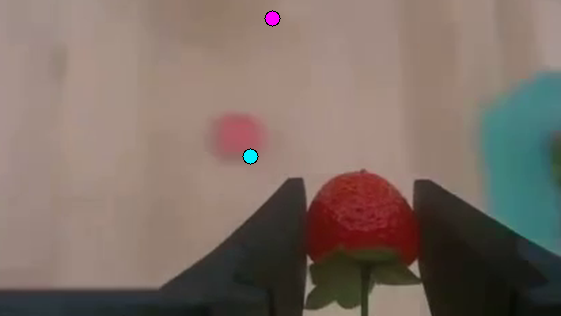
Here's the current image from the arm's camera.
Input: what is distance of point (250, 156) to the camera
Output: Maybe 0.299 m.
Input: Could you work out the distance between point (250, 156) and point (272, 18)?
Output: It's about 0.101 m.
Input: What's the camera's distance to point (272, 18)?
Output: It's roughly 0.314 m from the lens.
